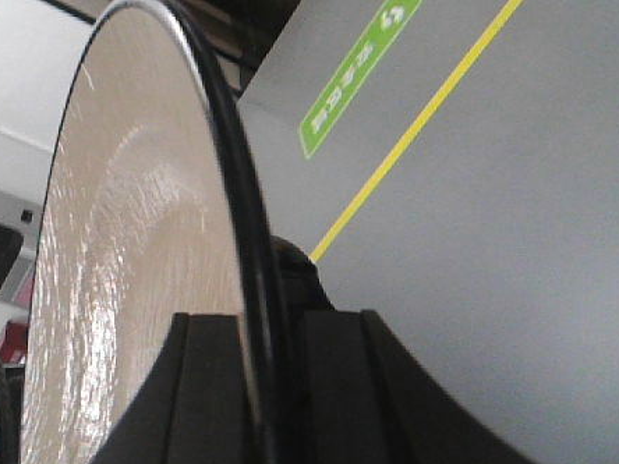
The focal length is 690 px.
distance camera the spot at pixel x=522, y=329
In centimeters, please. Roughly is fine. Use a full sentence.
Relative to the camera, the spot at pixel x=522, y=329 sits at a depth of 122 centimeters.
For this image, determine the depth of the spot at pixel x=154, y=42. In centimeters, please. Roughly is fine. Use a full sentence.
Relative to the camera, the spot at pixel x=154, y=42 sits at a depth of 16 centimeters.
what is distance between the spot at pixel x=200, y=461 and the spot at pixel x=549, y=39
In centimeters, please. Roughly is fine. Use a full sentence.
In the real scene, the spot at pixel x=200, y=461 and the spot at pixel x=549, y=39 are separated by 185 centimeters, point to point.
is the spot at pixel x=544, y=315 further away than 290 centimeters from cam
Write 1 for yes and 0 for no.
0
